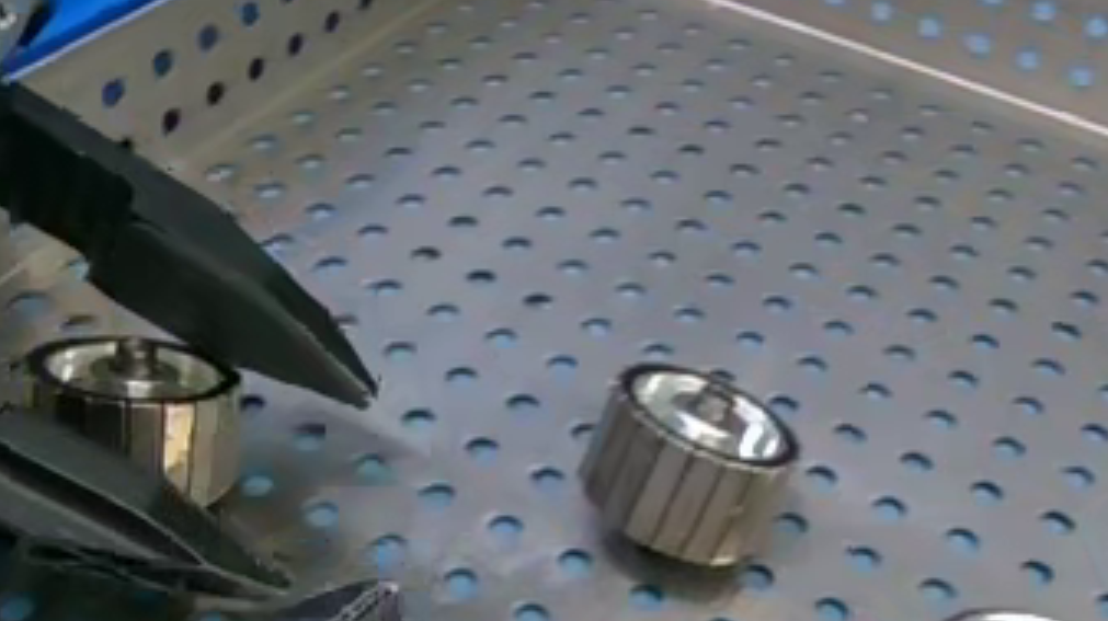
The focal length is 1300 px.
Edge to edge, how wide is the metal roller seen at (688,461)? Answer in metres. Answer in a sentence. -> In reality, the metal roller seen at (688,461) is 0.035 meters wide.
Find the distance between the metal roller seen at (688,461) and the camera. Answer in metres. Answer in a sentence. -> The distance between the camera and the metal roller seen at (688,461) comes out to 0.223 meters.
